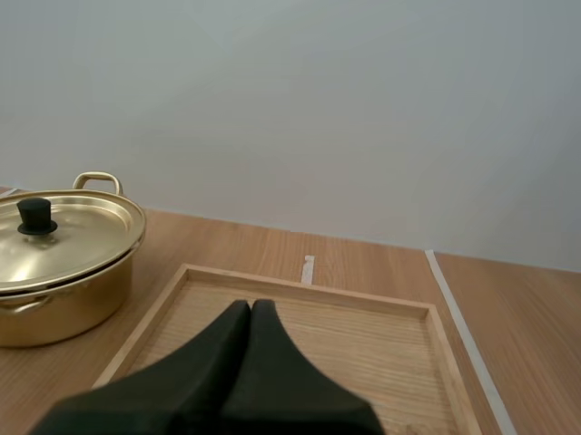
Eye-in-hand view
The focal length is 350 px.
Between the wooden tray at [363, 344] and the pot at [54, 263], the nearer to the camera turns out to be the pot.
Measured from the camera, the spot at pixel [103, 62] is 422mm away.
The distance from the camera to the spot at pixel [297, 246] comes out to 466mm.
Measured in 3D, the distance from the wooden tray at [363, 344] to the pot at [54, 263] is 260mm.
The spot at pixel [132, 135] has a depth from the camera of 463mm.
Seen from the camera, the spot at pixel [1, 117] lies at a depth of 472mm.
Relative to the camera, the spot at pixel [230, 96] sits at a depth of 425mm.
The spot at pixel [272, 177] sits 467mm from the camera.
